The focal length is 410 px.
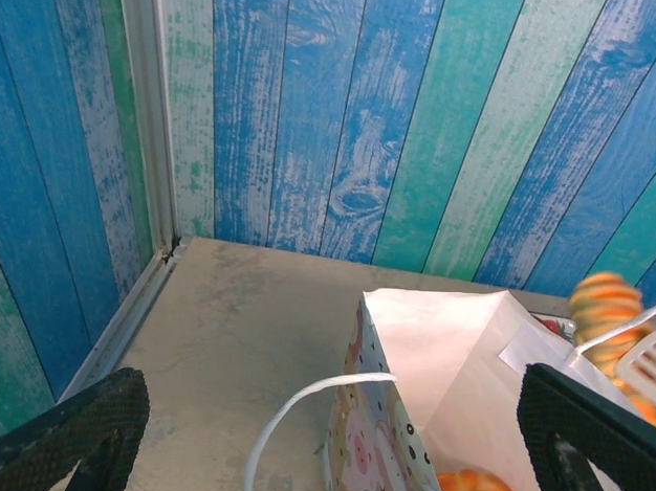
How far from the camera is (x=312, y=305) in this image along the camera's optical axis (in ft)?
2.060

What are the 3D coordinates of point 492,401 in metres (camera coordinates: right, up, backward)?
(0.135, -0.129, -0.334)

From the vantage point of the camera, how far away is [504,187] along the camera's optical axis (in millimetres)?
640

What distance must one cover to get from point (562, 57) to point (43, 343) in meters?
0.715

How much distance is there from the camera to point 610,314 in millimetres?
370

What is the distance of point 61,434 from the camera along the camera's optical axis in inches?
2.64

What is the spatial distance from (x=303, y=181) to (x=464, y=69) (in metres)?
0.284

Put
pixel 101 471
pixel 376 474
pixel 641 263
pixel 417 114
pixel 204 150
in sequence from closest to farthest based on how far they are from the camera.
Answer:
pixel 101 471 < pixel 376 474 < pixel 417 114 < pixel 204 150 < pixel 641 263

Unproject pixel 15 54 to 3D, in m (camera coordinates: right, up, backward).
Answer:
(-0.262, 0.160, -0.341)

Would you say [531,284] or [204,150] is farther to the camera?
[531,284]

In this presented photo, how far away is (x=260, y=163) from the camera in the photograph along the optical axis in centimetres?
64.5

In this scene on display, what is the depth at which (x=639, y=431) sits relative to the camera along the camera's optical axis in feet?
0.203

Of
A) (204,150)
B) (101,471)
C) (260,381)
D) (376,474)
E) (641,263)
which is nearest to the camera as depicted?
(101,471)

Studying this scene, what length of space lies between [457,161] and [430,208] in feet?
0.292

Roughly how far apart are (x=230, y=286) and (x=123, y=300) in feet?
0.542

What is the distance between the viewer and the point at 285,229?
715 millimetres

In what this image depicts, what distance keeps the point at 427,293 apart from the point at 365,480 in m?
0.138

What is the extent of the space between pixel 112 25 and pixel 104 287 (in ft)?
1.086

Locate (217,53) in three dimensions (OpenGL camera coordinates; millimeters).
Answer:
(-150, 260, -551)

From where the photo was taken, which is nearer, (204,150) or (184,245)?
(204,150)

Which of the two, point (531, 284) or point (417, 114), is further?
point (531, 284)

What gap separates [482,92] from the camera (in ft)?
1.835

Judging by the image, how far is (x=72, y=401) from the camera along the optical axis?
0.074m
